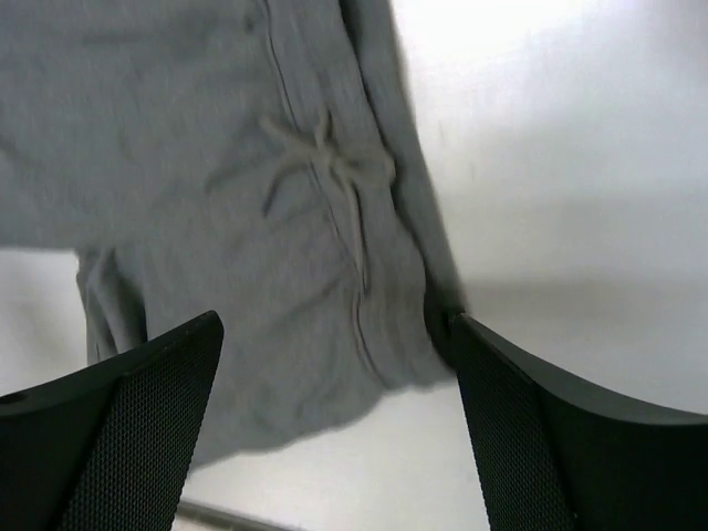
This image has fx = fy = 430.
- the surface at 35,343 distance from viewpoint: 51.3 cm.
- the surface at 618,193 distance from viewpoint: 20.8 cm.
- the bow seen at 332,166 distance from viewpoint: 26.7 cm.
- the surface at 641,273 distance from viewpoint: 21.6 cm.
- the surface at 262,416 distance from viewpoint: 37.8 cm.
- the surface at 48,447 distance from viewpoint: 6.5 cm.
